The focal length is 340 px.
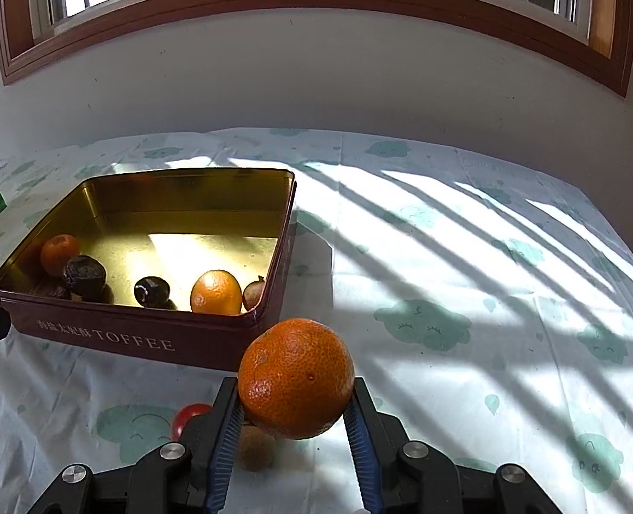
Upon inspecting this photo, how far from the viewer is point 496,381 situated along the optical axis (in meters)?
0.191

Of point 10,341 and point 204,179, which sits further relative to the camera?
point 204,179

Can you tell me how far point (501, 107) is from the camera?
0.549m

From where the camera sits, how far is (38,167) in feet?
1.622

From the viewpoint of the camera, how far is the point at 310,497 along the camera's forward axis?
0.135m

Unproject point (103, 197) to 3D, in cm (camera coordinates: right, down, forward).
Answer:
(-23.4, -7.4, 31.7)

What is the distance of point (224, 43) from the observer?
54.4 cm

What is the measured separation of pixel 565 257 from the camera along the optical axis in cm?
31.0

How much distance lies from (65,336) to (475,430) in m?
0.283

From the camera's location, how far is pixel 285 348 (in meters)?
0.100

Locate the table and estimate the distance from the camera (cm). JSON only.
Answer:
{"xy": [486, 279], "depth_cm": 26.9}

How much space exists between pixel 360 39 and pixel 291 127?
0.226 metres

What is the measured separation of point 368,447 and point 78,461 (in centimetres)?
17.4

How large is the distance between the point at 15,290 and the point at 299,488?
0.915ft

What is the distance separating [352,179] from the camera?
0.397 metres

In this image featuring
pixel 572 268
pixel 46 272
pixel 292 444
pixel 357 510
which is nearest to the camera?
pixel 357 510

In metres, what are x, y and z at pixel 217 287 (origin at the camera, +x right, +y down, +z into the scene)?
(-0.062, 0.019, 0.204)

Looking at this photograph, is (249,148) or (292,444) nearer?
(292,444)

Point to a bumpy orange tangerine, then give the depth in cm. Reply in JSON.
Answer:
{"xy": [296, 377], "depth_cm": 9.3}
